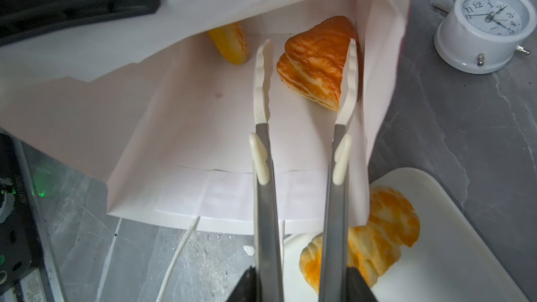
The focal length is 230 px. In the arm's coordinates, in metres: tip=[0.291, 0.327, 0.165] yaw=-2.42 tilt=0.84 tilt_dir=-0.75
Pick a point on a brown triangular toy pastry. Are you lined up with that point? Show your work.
Brown triangular toy pastry: pixel (310, 63)
Spot straight below the gripper: (311, 260)
Gap right in the image ≈ 0.005 m
Gap up in the image ≈ 0.157 m
Image right, in the arm's axes = (cos(yaw), sin(yaw)) = (cos(-2.42), sin(-2.42)) = (-0.751, -0.661)
Image up, in the arm's axes = (-sin(yaw), cos(yaw)) = (0.661, -0.751)
Move = gap right × image right + gap up × image up = 0.005 × (-0.751, -0.661) + 0.157 × (0.661, -0.751) = (0.100, -0.121) m
New position = tip + move = (0.291, 0.327) + (0.100, -0.121) = (0.391, 0.206) m
Length of the move = √(0.100² + (-0.121)²) = 0.157 m
Lined up (within 0.02 m)? 0.157 ≥ 0.02, so no
